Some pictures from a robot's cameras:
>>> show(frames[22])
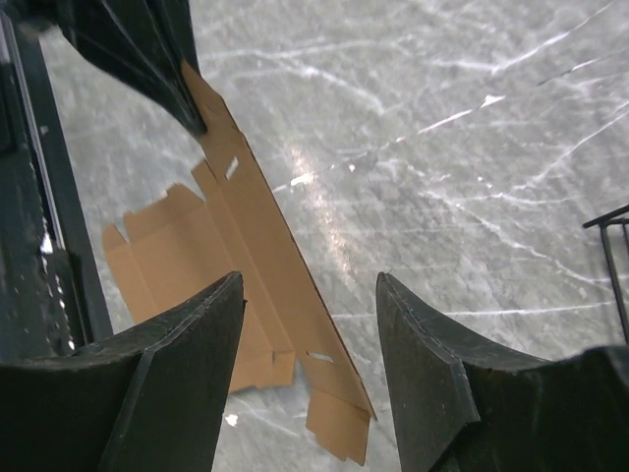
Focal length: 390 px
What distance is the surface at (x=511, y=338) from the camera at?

~321 mm

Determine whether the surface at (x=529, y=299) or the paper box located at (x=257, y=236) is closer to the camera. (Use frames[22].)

the paper box located at (x=257, y=236)

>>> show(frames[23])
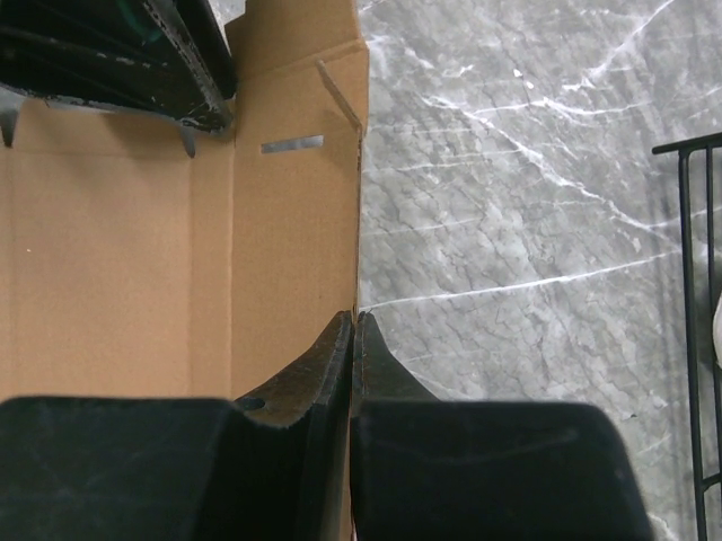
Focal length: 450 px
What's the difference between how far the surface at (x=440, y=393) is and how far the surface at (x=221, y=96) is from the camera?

~82 mm

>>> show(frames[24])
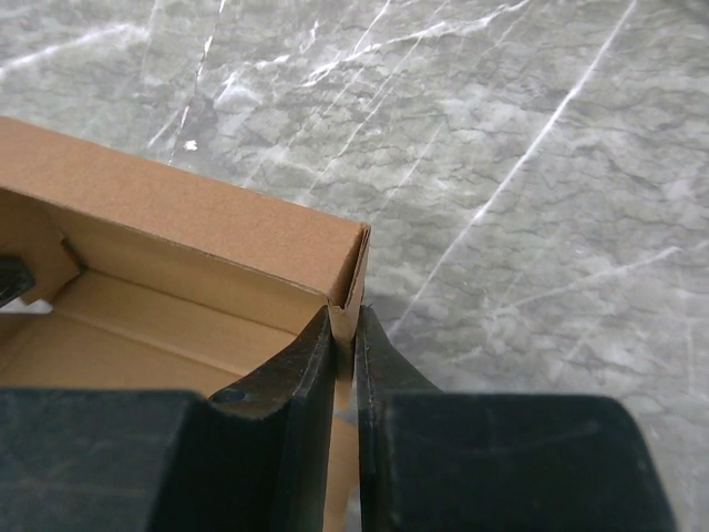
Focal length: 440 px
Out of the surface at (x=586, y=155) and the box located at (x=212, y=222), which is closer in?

the box located at (x=212, y=222)

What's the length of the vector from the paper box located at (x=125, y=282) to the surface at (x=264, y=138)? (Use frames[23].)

~99 mm

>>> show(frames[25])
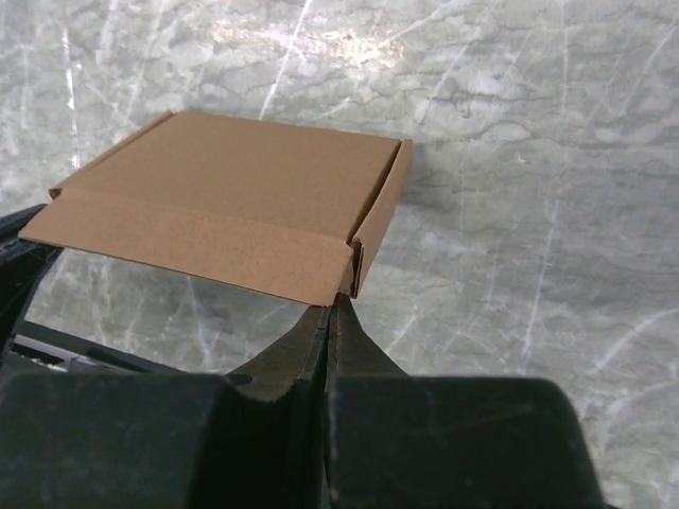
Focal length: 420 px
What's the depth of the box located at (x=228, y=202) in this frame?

~155 mm

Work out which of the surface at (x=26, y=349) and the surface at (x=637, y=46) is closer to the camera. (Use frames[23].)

the surface at (x=26, y=349)

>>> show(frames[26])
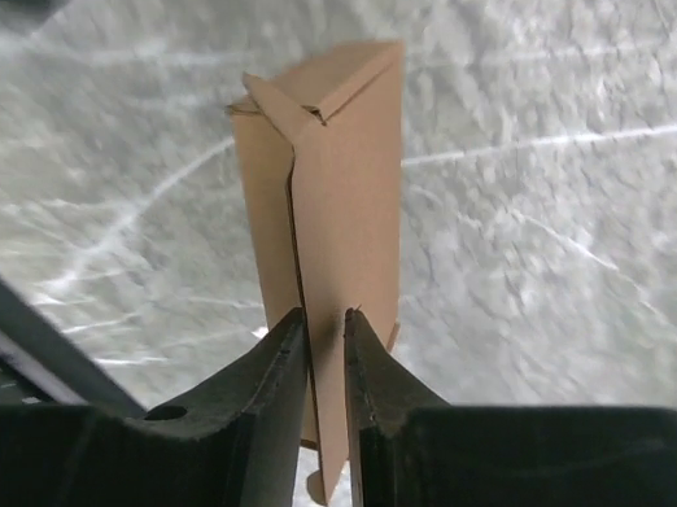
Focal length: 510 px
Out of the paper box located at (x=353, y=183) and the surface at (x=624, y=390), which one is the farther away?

the surface at (x=624, y=390)

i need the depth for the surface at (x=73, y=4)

~166 mm

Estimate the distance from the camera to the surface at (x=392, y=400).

~83 mm

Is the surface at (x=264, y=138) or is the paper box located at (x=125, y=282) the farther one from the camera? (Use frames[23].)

the paper box located at (x=125, y=282)

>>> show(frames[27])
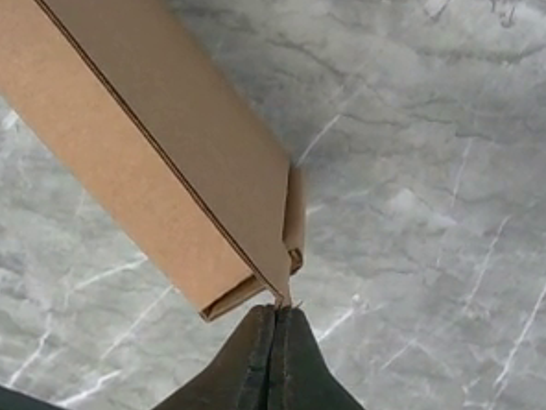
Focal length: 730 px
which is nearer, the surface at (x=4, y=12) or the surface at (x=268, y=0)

the surface at (x=4, y=12)

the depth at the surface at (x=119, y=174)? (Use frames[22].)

~380 mm

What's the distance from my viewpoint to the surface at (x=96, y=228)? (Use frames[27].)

~255 mm

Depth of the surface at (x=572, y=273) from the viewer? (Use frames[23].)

~272 mm

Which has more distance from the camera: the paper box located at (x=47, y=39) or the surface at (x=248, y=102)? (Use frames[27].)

the surface at (x=248, y=102)

